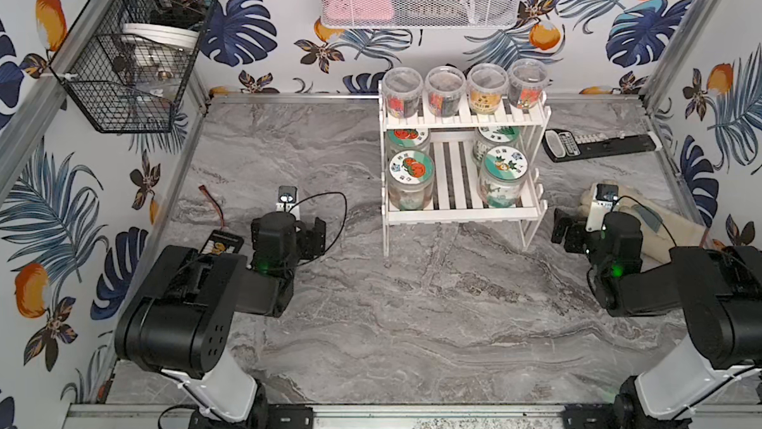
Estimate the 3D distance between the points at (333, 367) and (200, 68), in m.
0.804
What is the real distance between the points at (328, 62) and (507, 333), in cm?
76.0
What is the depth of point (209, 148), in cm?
114.8
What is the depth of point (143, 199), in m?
1.019
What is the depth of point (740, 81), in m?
0.952
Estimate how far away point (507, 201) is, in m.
0.866
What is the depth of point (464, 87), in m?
0.782
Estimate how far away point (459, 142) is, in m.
0.985
